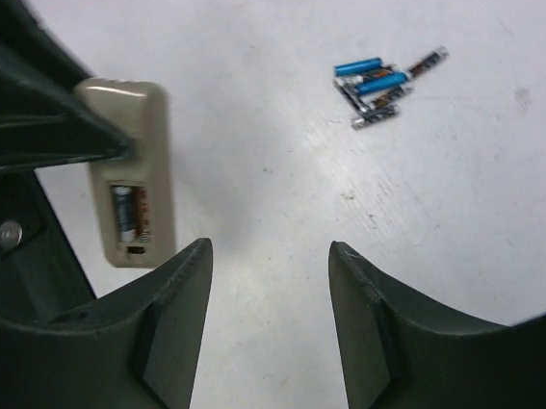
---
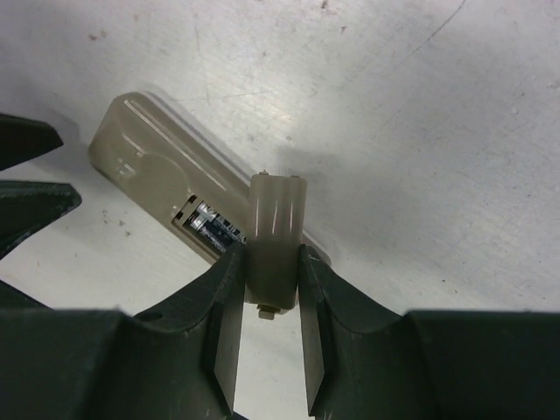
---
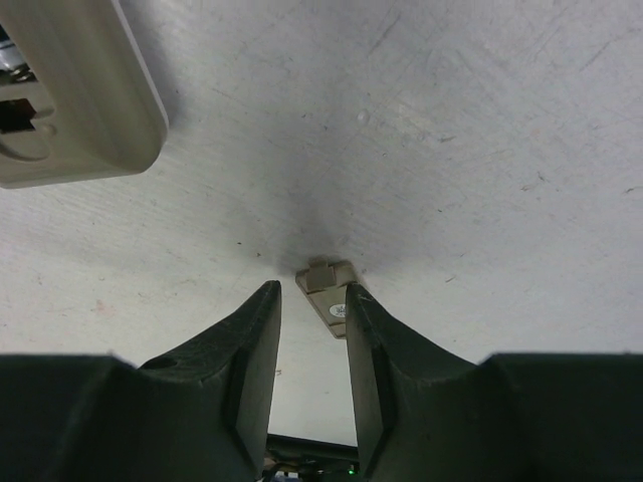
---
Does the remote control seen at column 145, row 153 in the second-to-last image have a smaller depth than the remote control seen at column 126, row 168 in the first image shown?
yes

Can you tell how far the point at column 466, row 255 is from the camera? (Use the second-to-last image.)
around 6 inches

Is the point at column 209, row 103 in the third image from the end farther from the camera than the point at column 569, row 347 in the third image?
yes

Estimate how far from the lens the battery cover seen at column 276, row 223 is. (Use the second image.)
around 5 inches

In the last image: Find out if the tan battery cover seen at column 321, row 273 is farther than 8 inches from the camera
no

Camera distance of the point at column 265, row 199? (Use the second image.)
around 5 inches

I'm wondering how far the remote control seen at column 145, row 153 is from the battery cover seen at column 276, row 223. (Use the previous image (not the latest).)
around 3 inches

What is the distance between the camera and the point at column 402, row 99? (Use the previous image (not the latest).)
around 5 inches

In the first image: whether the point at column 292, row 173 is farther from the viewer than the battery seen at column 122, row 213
yes

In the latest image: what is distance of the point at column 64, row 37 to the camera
around 3 inches

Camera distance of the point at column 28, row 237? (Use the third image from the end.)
around 16 inches

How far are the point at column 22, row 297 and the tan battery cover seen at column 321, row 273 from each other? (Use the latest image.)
around 5 inches

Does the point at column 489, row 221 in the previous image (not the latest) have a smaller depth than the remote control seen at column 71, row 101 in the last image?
no

